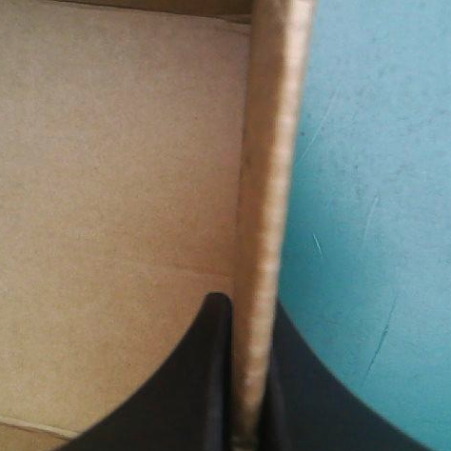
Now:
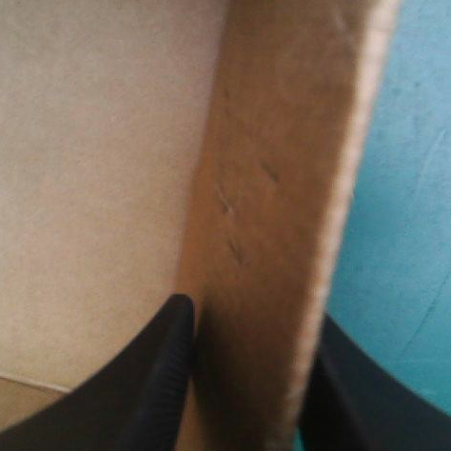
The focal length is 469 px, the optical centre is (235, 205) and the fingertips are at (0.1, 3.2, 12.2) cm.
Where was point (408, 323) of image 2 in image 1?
[369, 346]
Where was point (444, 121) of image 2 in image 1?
[377, 190]
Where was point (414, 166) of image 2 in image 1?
[360, 223]
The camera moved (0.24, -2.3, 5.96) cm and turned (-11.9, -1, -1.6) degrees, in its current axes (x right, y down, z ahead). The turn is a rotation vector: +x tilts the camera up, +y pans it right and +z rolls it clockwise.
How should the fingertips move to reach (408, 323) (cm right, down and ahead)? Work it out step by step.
Same point in image 1: (369, 346)
Lens distortion: small
With the camera's turn undone = (369, 346) rotated by (11.9, 1, 1.6) degrees = (370, 249)
Shift in y = 249 - 323 = -74 px
Pixels from centre = 249 - 205 = 44 px
Depth = (focal length × move down - pixels from centre × move ahead) / shift = (469 × (-2.3) - 44 × 5.96) / (-74) = (-1078.7 - 262.24) / (-74) = -1340.94 / (-74) = 18.1 cm
Right of the camera = (x - centre x) × depth / focal length = (408 - 235) × 18.1 / 469 = 6.7 cm
Down from the camera = (y - centre y) × depth / focal length = (323 - 205) × 18.1 / 469 = 4.6 cm
From the fingertips = (right, down, depth) - fingertips = (6.7, 4.6, 18.1) - (0.1, 3.2, 12.2) = (6.6, 1.4, 5.9) cm
Is that point where the fingertips would close? no
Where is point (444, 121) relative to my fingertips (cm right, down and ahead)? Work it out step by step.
Same point in image 1: (377, 190)
Lens distortion: small
With the camera's turn undone = (377, 190) rotated by (11.9, 1, 1.6) degrees = (392, 94)
Shift in x = 392 - 444 = -52 px
Pixels from centre = 392 - 235 = 157 px
Depth = (focal length × move right - pixels from centre × move ahead) / shift = (469 × 0.24 - 157 × 5.96) / (-52) = (112.56 - 935.72) / (-52) = -823.16 / (-52) = 15.8 cm
Right of the camera = (x - centre x) × depth / focal length = (444 - 235) × 15.8 / 469 = 7.0 cm
Down from the camera = (y - centre y) × depth / focal length = (121 - 205) × 15.8 / 469 = -2.8 cm
From the fingertips = (right, down, depth) - fingertips = (7.0, -2.8, 15.8) - (0.1, 3.2, 12.2) = (6.9, -6.0, 3.6) cm
Is that point where the fingertips would close? no
